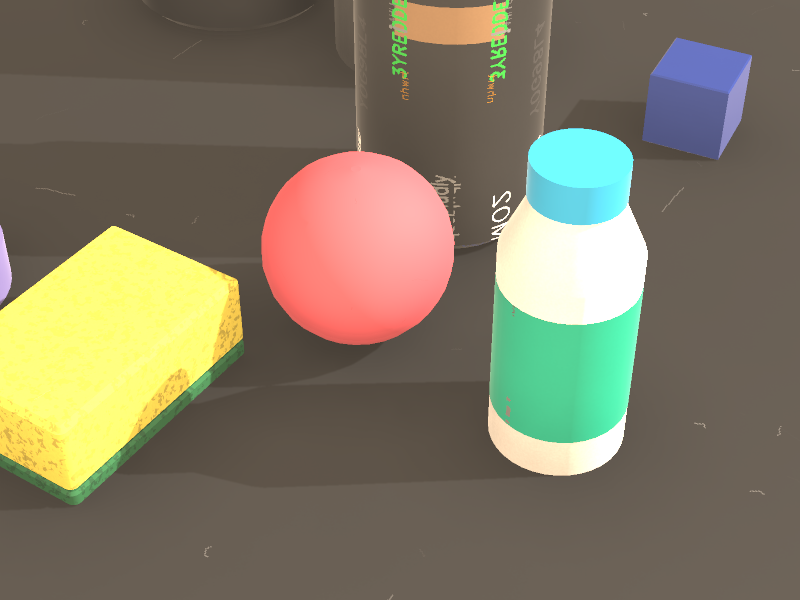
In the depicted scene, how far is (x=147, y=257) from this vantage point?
511 millimetres

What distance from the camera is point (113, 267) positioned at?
50.7 centimetres

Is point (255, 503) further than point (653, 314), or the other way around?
point (653, 314)

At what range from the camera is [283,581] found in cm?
44.7

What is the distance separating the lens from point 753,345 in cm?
52.7

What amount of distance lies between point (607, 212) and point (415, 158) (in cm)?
13.0

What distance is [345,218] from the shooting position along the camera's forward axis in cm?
48.4

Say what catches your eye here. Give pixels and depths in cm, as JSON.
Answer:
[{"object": "sponge", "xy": [108, 358], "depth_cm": 47.2}, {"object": "cube", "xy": [696, 98], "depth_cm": 60.1}]

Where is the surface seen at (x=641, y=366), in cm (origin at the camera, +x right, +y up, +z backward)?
(8.4, -2.3, -51.9)

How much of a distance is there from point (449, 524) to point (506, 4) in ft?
0.57

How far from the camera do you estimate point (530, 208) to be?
433 mm

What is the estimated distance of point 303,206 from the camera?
19.31 inches

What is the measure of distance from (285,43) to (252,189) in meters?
0.12

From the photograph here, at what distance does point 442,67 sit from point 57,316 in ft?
0.51

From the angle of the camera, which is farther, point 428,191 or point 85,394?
point 428,191

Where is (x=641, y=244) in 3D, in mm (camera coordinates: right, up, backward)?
(72, 16, -441)

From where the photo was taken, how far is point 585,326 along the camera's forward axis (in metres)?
0.44

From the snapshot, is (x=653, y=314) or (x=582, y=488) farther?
(x=653, y=314)
